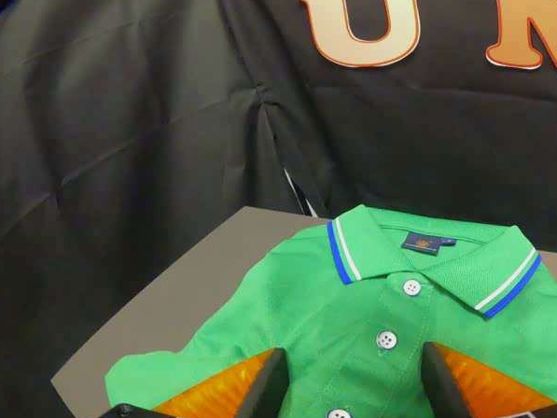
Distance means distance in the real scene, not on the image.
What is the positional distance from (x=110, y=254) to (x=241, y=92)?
595 millimetres

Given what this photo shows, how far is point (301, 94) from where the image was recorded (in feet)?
2.859

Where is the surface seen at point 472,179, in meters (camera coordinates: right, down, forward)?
(0.481, -0.096, 0.658)

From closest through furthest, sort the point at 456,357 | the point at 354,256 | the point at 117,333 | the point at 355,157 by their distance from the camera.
the point at 456,357, the point at 354,256, the point at 117,333, the point at 355,157

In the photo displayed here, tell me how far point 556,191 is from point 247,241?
71.8 cm

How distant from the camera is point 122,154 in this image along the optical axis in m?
0.647

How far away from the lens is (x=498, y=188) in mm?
618

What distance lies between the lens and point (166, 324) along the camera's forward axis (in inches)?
9.30

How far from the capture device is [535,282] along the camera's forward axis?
0.450 ft

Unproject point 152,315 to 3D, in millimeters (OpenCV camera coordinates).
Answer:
(-120, 105, 247)

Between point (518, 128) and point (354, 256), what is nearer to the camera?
point (354, 256)

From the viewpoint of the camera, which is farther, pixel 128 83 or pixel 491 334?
pixel 128 83

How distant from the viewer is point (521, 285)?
129 millimetres

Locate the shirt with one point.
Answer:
(394, 352)

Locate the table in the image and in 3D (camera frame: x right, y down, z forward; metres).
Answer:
(188, 286), at (-0.088, 0.081, 0.273)

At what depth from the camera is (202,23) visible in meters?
0.673

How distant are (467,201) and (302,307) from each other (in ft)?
2.356

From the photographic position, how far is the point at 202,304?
0.251m

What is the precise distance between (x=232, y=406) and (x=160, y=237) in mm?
733
